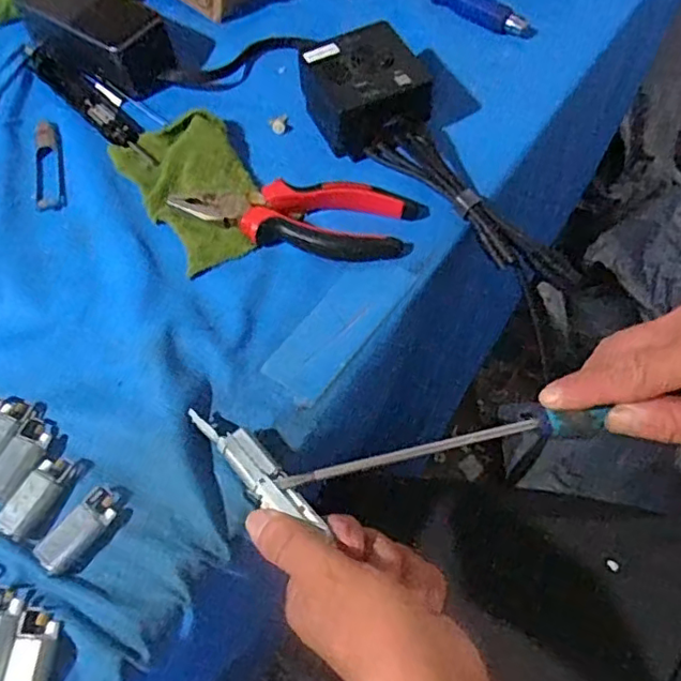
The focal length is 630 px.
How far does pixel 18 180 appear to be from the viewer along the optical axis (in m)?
0.471

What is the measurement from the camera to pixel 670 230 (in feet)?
3.002

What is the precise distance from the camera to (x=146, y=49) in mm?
485

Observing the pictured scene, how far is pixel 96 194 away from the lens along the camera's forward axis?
46.3 cm

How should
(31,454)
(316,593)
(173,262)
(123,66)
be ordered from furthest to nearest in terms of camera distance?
(123,66) → (173,262) → (31,454) → (316,593)

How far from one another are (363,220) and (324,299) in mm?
69

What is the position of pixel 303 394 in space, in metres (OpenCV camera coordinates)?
(-0.022, 0.032, 0.375)

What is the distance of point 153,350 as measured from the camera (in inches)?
15.05

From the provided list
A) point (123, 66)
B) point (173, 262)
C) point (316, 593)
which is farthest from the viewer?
point (123, 66)

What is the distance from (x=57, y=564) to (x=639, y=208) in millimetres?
882

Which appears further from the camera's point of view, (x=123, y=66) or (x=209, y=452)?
(x=123, y=66)

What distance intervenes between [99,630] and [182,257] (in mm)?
229

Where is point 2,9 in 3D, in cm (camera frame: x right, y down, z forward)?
(-30.8, -30.2, 57.4)

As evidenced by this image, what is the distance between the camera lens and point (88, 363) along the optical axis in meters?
0.390

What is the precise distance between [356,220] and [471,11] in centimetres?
23.4

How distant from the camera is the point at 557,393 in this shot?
31.8 cm

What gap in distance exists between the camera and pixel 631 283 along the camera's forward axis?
951 millimetres

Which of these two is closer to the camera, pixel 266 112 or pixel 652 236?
pixel 266 112

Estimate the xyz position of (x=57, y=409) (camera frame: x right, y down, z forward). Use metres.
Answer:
(-0.170, 0.041, 0.377)

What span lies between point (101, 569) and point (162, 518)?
1.54 inches

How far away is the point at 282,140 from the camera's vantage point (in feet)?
1.563

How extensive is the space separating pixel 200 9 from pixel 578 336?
693 millimetres

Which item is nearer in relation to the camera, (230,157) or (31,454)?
(31,454)
